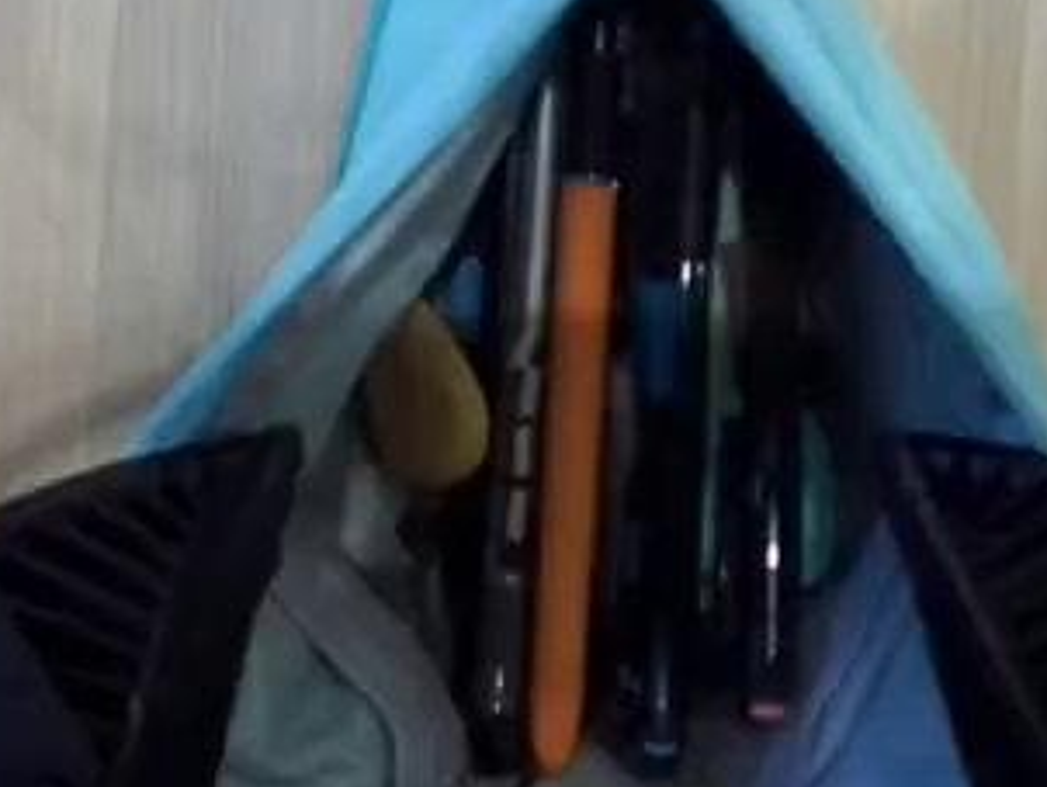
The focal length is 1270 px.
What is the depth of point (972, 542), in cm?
17.6
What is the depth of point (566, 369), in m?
0.234
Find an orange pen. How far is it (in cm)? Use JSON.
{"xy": [570, 452], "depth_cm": 23.5}
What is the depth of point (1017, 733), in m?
0.152
